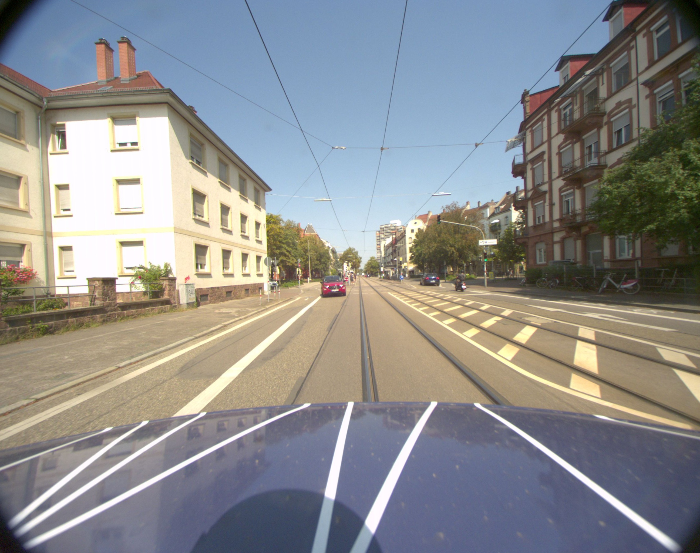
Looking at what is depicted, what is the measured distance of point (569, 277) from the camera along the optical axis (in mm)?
14952

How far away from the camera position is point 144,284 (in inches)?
455

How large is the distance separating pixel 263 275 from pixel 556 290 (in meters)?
22.5

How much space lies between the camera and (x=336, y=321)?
8824 mm

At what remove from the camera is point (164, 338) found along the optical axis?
7264mm

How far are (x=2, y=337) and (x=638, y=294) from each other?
71.9 ft

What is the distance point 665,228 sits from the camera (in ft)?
27.5

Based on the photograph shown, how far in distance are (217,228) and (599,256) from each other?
2672 cm

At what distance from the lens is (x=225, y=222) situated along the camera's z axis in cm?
1688

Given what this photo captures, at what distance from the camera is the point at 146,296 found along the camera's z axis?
1104 cm

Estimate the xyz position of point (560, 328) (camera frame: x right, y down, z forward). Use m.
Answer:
(5.95, 1.40, 7.00)

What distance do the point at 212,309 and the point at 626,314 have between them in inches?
691

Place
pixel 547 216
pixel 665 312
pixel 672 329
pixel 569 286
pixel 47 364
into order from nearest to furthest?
pixel 47 364 → pixel 672 329 → pixel 665 312 → pixel 569 286 → pixel 547 216

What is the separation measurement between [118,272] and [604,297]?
23818 mm

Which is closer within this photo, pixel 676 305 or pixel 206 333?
pixel 206 333

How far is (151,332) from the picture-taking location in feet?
26.3

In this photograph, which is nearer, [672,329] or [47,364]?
[47,364]

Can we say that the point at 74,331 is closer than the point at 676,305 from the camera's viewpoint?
Yes

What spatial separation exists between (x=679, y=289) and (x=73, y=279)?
26502 millimetres

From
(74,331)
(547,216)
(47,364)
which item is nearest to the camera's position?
(47,364)

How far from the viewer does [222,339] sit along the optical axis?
7308 mm

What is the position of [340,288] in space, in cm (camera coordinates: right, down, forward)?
(-81, 66, 1802)

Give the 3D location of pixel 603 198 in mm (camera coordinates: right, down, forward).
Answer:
(11898, -3818, 11586)
